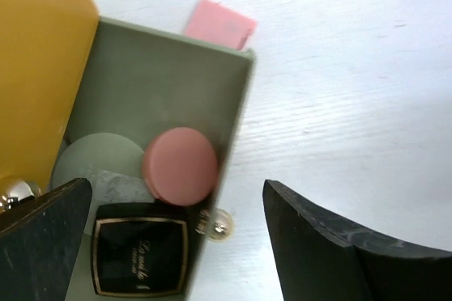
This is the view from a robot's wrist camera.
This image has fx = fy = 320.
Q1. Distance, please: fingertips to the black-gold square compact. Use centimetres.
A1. 7.8 centimeters

